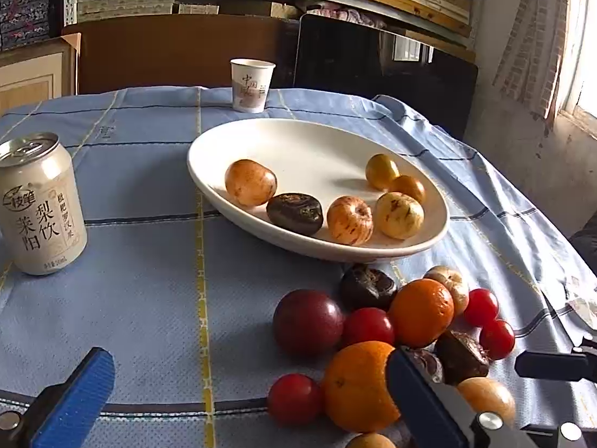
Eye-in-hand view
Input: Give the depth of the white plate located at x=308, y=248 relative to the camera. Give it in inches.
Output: 8.5 in.
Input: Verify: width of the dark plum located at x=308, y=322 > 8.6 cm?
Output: No.
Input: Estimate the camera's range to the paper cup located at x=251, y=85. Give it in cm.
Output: 47.7 cm.
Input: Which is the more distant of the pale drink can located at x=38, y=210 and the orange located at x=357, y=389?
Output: The pale drink can.
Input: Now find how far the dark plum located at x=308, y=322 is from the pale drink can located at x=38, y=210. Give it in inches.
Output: 6.9 in.
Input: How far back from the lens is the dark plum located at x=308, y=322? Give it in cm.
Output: 17.2 cm.
